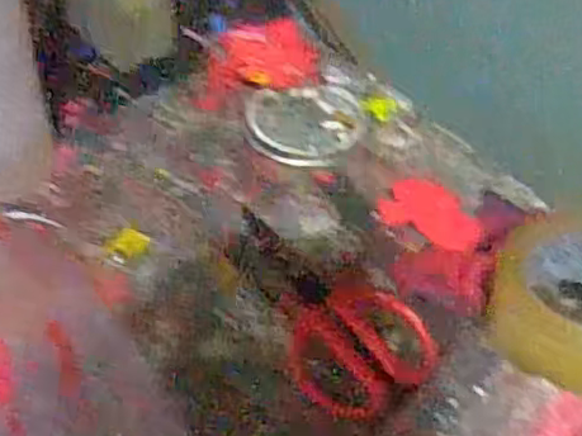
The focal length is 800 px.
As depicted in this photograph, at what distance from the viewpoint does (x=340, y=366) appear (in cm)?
50.7

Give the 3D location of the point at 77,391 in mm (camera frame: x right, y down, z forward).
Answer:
(-121, 98, 457)

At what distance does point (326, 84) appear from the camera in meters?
0.70

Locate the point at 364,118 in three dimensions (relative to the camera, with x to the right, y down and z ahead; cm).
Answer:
(6.2, -8.4, 67.3)

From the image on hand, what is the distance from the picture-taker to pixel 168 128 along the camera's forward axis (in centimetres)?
66.4

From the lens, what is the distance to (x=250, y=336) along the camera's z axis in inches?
20.66

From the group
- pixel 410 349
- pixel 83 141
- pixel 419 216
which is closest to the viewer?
pixel 410 349

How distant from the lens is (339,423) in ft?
1.56

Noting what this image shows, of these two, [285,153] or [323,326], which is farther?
[285,153]

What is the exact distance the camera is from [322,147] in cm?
65.3

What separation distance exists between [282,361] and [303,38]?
1.065 ft

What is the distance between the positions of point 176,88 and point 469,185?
261 millimetres

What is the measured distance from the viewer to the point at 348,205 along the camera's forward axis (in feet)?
2.00

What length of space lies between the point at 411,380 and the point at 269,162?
227mm

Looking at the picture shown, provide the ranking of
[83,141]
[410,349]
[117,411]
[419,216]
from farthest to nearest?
[83,141]
[419,216]
[410,349]
[117,411]

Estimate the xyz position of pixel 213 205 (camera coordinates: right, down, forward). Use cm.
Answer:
(-5.9, -0.9, 61.0)

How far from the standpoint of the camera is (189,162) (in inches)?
25.19

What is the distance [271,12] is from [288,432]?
0.39m

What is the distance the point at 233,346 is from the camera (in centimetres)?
51.8

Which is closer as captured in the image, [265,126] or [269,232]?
[269,232]

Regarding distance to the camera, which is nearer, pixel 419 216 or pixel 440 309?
pixel 440 309

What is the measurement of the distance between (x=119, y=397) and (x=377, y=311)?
178 millimetres

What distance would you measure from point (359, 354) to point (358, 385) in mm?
25
